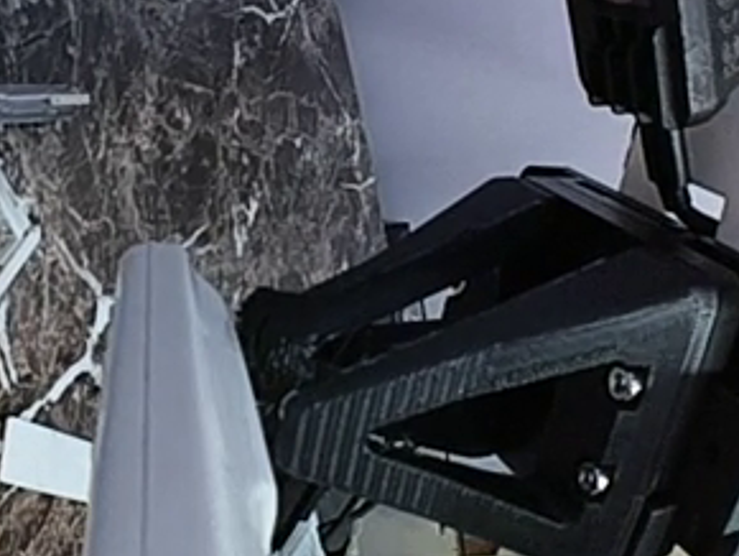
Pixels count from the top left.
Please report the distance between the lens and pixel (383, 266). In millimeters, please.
182 mm

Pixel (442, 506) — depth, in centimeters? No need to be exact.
16 cm

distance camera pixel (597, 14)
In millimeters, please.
170 mm

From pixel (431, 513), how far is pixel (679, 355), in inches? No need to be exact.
2 in

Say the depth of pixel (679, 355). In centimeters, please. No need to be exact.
15 cm

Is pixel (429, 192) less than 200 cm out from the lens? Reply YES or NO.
YES

